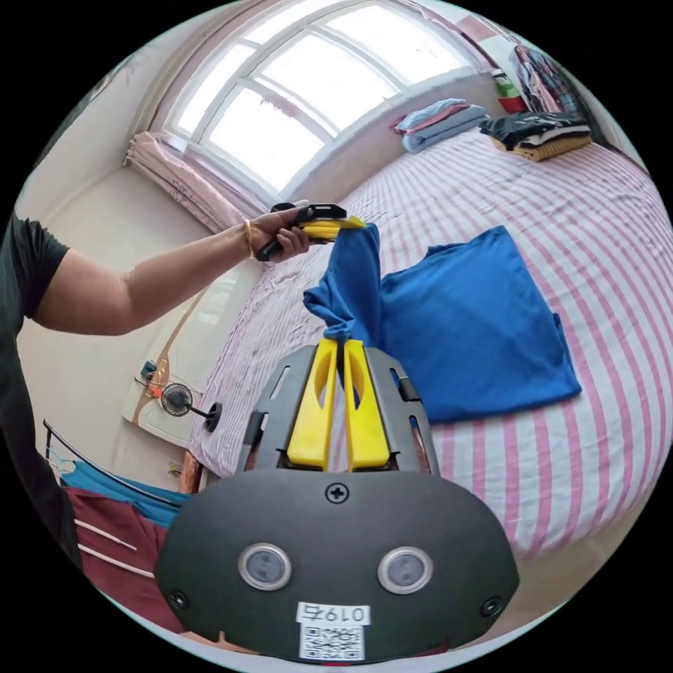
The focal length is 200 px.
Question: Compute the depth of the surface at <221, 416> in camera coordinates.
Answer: Looks like 94.6 centimeters.

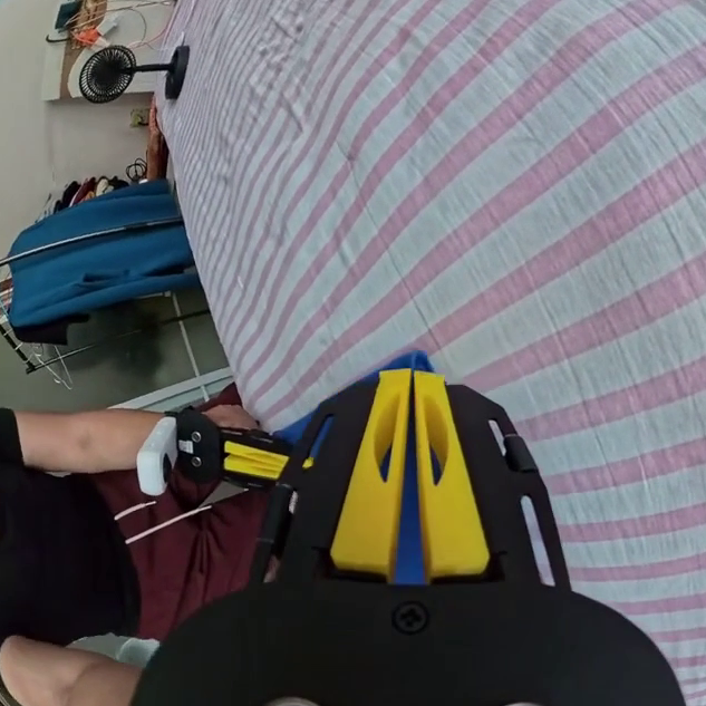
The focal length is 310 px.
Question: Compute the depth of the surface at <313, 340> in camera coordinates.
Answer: Looks like 33.9 centimeters.

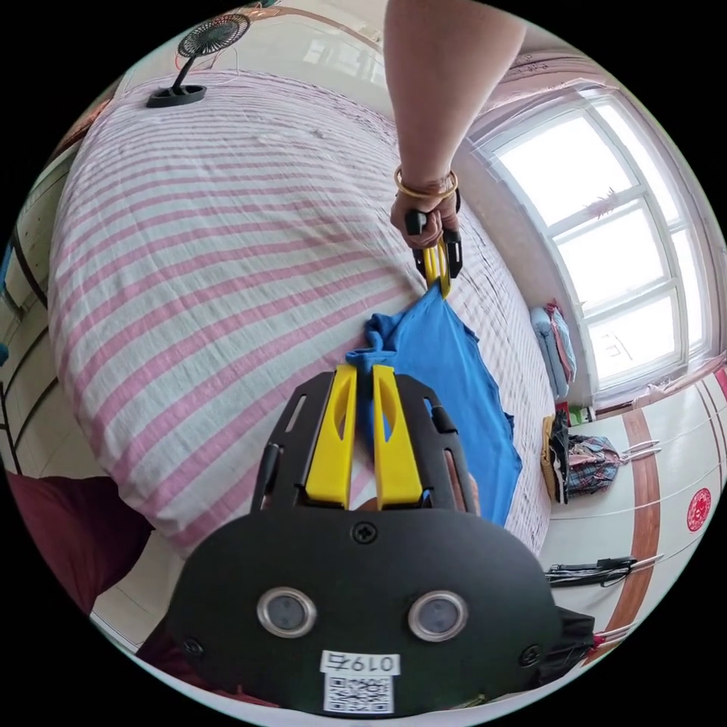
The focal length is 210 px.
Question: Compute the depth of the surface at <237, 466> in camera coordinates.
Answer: Looks like 14.3 centimeters.

